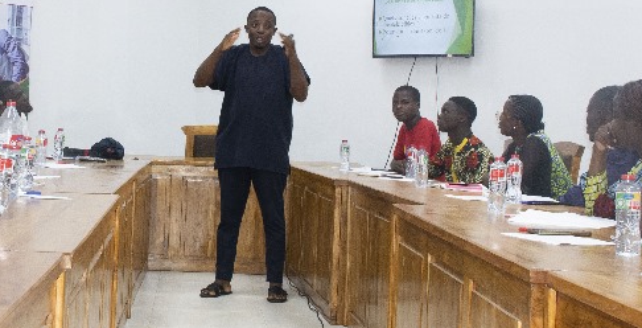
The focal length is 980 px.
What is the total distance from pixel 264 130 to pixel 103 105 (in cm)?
244

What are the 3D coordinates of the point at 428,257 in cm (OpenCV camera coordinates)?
(31, 27, 292)

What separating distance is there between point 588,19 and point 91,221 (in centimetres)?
484

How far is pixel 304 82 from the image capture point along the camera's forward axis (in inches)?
201

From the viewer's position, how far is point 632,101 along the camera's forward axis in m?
3.68

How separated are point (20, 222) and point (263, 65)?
2.86 m

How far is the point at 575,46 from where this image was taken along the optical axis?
665 cm

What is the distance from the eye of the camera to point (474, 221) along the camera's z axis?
9.70ft

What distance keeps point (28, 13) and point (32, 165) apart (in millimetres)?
3109

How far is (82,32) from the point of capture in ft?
22.9

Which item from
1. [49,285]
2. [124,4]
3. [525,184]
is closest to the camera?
[49,285]

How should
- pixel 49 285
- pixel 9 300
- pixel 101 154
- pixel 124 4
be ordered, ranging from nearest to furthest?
pixel 9 300, pixel 49 285, pixel 101 154, pixel 124 4

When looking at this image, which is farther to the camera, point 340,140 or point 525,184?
point 340,140

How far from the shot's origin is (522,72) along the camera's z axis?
6843 millimetres

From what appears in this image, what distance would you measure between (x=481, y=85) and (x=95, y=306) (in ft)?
15.8

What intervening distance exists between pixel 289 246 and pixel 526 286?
13.1 feet

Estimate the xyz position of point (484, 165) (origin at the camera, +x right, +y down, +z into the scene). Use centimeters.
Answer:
(81, 1, 509)

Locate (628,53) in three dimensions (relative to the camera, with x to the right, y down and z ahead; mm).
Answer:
(1870, -678, 6400)

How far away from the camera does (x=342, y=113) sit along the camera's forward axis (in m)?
7.40

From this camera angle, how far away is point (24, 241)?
1976mm

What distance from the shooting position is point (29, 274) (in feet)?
5.01

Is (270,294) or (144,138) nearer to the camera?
(270,294)
